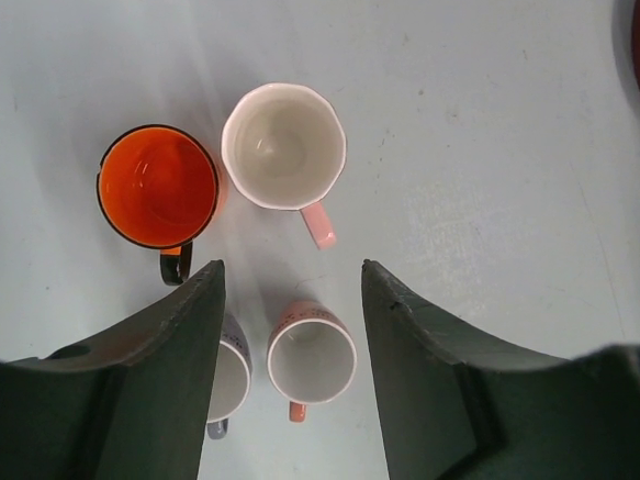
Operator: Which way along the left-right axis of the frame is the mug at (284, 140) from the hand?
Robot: left
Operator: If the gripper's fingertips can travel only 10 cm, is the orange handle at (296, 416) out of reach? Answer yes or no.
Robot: yes
